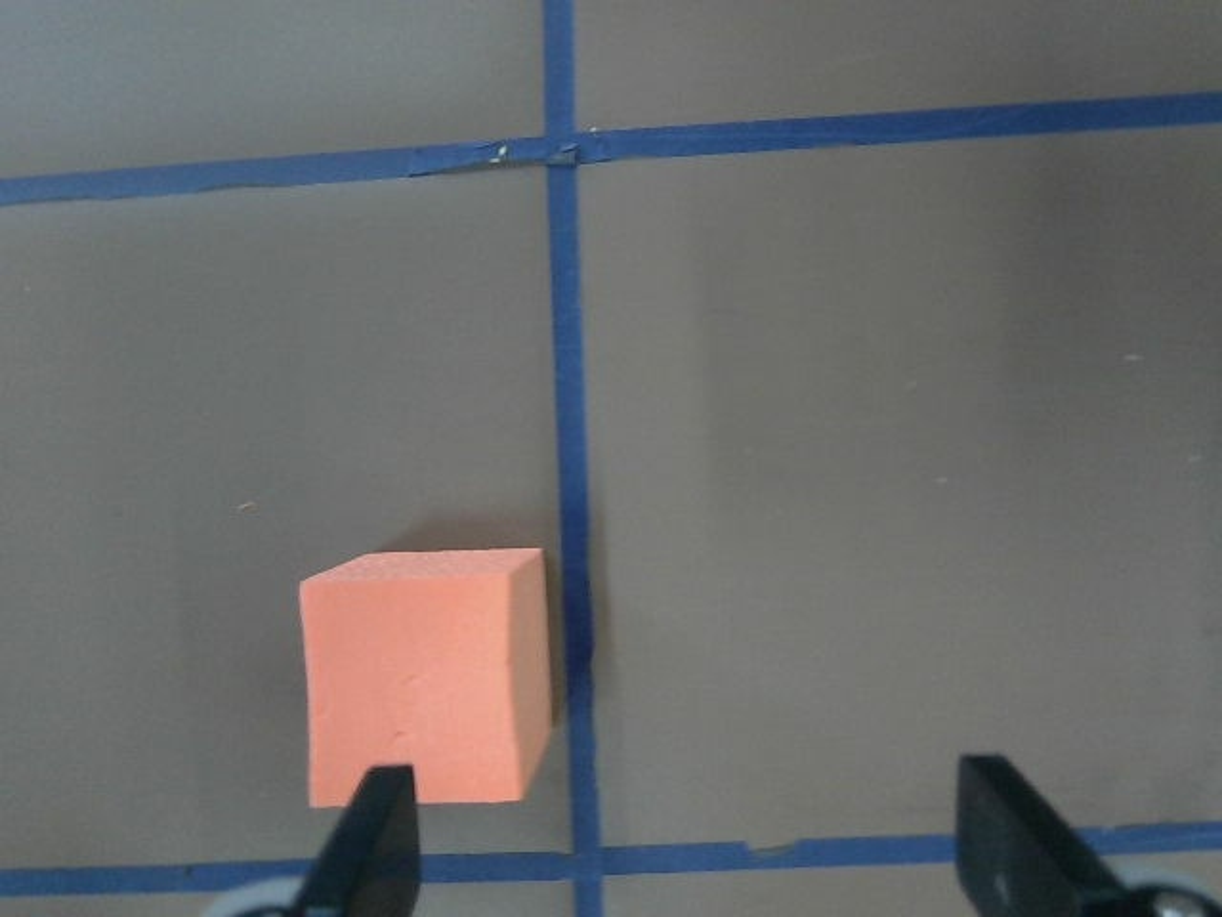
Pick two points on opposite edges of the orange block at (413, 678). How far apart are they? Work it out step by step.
True size ≈ 7.3 cm
Opposite edges: (307, 682), (548, 673)
Size in the image = √((548 - 307)² + (682 - 673)²) = 241 px
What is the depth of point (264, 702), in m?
0.301
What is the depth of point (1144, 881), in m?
0.301
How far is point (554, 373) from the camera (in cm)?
29.2
